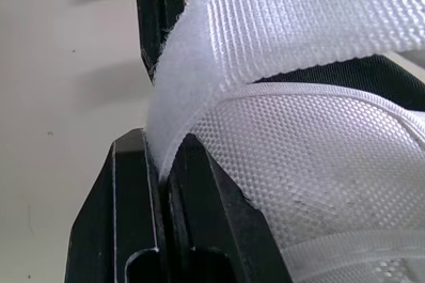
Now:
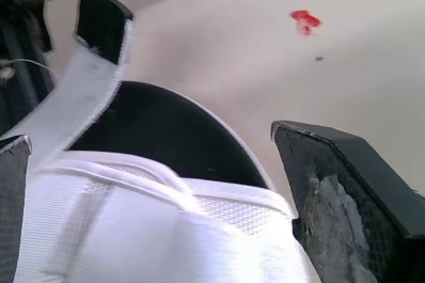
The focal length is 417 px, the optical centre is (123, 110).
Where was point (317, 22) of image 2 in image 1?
out of view
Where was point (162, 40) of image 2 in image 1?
hidden
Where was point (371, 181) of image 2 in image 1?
on the gripper
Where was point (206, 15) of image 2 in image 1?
hidden
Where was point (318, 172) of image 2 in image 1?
on the gripper
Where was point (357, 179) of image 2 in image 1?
on the gripper
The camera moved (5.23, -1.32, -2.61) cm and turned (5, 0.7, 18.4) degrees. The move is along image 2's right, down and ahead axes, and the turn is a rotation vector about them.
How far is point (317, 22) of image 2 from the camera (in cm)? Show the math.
In image 1: out of view, so can't triangulate
Depth ~ 17.7 cm
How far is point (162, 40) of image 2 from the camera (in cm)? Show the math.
In image 1: hidden, so can't triangulate
Depth ~ 19.8 cm
